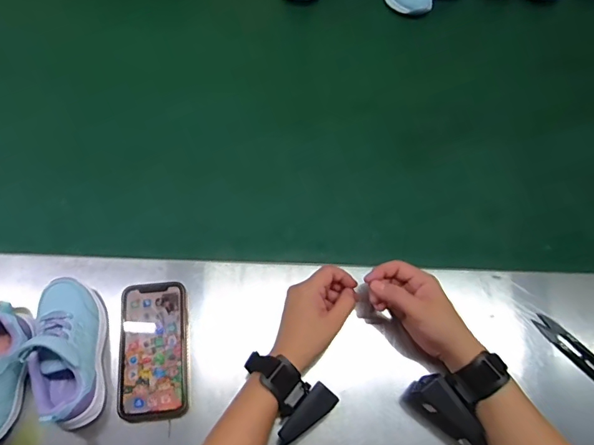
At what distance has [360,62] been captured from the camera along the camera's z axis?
28.70 inches

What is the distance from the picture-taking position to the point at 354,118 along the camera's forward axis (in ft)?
2.373

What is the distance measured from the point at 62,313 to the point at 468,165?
0.572m

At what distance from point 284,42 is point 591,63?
0.688m

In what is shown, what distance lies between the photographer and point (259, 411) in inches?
17.50

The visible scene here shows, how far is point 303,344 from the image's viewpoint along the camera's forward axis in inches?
19.25

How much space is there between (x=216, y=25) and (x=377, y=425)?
0.660 metres

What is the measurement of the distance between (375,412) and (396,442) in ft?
0.118

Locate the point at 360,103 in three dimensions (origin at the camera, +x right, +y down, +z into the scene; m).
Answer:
(0.100, -0.188, 0.718)

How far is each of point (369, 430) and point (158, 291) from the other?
0.960 ft

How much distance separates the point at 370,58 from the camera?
0.731 meters

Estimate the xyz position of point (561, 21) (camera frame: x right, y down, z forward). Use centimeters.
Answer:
(49.2, -37.6, 88.1)

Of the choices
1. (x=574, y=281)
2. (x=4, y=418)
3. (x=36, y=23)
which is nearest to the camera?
(x=4, y=418)

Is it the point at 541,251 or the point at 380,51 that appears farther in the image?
the point at 380,51

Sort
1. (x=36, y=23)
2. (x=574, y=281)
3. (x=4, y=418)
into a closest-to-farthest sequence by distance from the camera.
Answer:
(x=4, y=418), (x=574, y=281), (x=36, y=23)

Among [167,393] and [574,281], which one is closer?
[167,393]

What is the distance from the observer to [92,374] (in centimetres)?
47.8

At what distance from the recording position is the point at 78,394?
45.6cm

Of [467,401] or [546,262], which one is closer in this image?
[467,401]

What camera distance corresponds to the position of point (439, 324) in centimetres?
50.2

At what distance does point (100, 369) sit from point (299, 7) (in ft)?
2.207

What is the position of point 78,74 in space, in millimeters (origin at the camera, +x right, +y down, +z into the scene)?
(-381, -258, 753)

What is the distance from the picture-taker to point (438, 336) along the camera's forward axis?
0.498m
